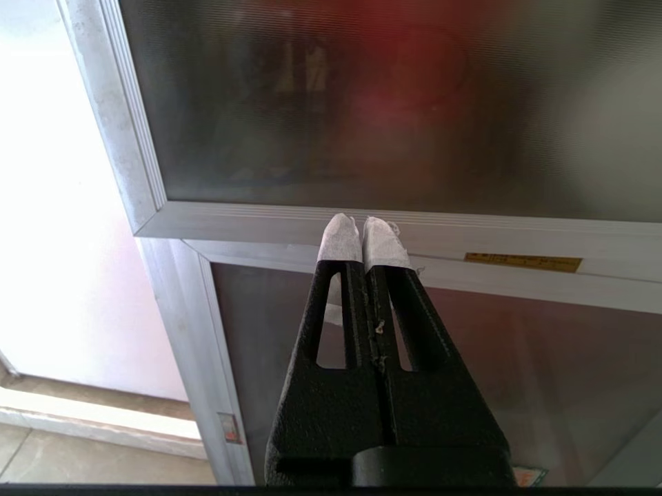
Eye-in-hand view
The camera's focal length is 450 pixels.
How far does point (89,362) sit from point (240,223)? I need it in inches. Roughly is fine. Use a full sentence.
Point (240,223) and point (89,362) are 33 inches apart.
What is the distance between point (568,124) and point (19,331), measured point to point? I need it in inches. Roughly is fine. Use a full sentence.
The segment joining point (568,124) and point (19,331) has a length of 44 inches.
Based on this photo, what's the distance between point (653,355) and point (212,34)? I need it in inches. Roughly is fine. Use a full sentence.
Between point (653,355) and point (212,34), the distance is 18 inches.
Would you say point (129,403) lies more than 20 inches from where the camera is?
Yes
Out of point (89,362) and point (240,223), which one is the farther away? Use a full sentence.
Of point (89,362) and point (240,223), the camera is farther from point (89,362).
From this vantage point, how far off is point (568,124)? I need it in inches. Roughly is fine. Use a full sentence.
From the lens, point (568,124) is about 11 inches away.
